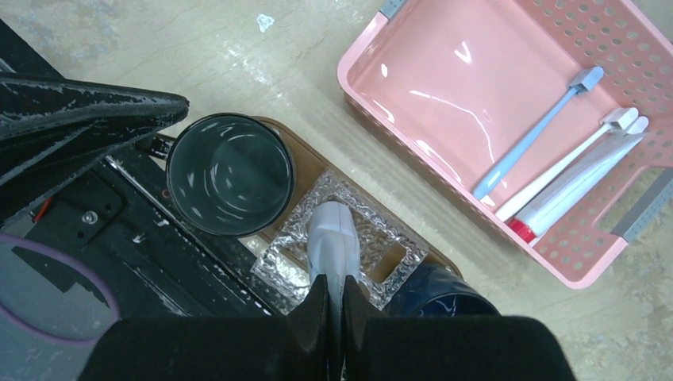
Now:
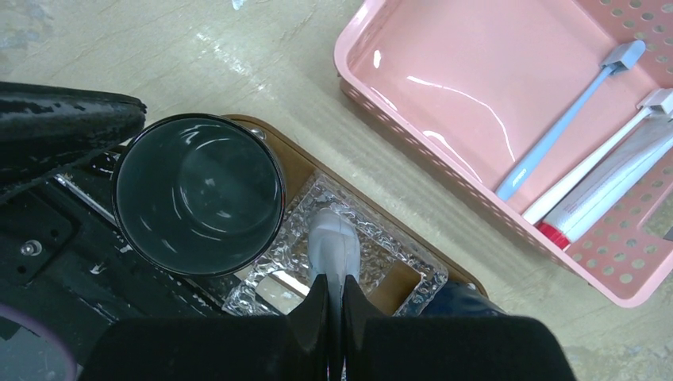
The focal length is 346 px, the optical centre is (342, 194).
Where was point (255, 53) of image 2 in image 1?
[276, 67]
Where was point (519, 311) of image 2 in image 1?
[493, 296]
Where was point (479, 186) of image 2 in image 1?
[451, 180]
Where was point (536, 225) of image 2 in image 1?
[508, 221]
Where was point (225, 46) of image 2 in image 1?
[252, 61]
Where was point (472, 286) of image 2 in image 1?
[449, 269]
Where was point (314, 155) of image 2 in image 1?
[320, 152]
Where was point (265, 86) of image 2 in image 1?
[283, 94]
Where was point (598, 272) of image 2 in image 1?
[557, 262]
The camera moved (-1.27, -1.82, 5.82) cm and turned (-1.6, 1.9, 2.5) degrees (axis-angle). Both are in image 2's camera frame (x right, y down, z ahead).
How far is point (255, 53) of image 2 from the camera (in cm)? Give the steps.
In image 1: (276, 67)
Lens distortion: small
Without the rotation = (276, 67) rotated by (1.6, -1.9, -2.5) degrees = (257, 58)
Shift in y = 58 - 53 = 5 px, too small to triangulate
Depth ≈ 28.5 cm
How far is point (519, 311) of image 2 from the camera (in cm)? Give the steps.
In image 1: (493, 296)
Lens distortion: small
Without the rotation = (493, 296) rotated by (1.6, -1.9, -2.5) degrees = (482, 278)
Shift in x = 482 - 519 = -37 px
Pixels from centre = 482 - 342 = 140 px
Depth = (focal length * move right - pixels from centre * move ahead) / shift = (346 * (-1.27) - 140 * 5.82) / (-37) = (-439.42 - 814.8) / (-37) = -1254.22 / (-37) = 33.9 cm
